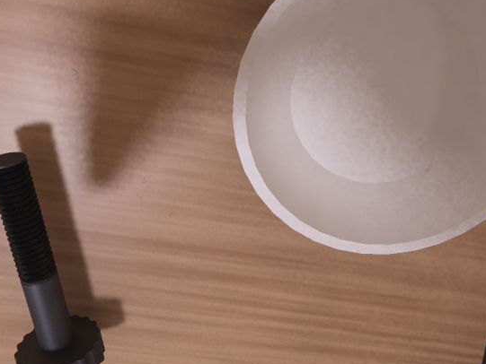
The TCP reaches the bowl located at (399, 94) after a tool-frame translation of 4.4 cm right, 3.9 cm up and 5.3 cm forward.
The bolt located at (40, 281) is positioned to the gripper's left.
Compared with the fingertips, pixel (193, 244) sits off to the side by 1.2 cm left.
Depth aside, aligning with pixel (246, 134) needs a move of 0.3 cm right and 3.3 cm up.
